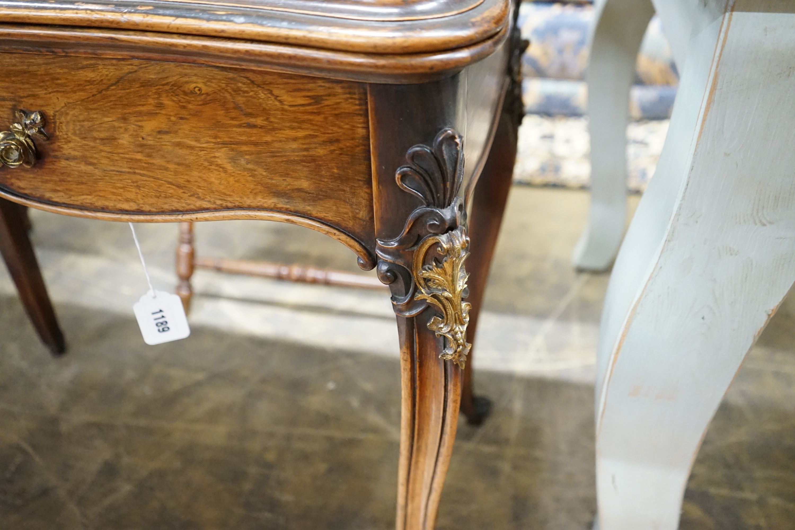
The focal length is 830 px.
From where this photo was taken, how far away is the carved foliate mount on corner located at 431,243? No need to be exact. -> about 58cm
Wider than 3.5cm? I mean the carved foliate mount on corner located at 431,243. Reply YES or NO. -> YES
